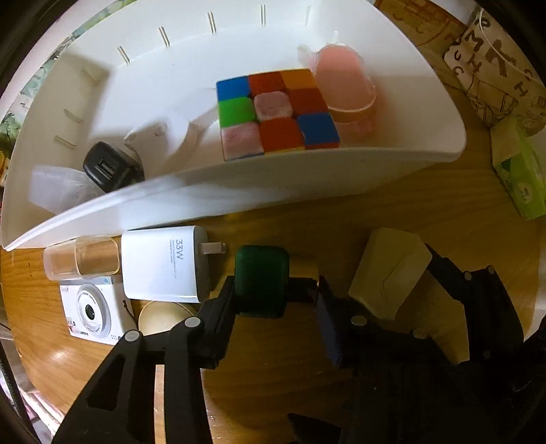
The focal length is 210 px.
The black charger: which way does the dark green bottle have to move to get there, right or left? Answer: left
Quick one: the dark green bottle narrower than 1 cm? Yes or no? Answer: no
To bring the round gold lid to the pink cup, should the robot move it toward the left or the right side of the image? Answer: right
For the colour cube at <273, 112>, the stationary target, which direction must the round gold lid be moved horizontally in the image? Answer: right
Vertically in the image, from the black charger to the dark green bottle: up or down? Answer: down
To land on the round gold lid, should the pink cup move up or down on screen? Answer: down
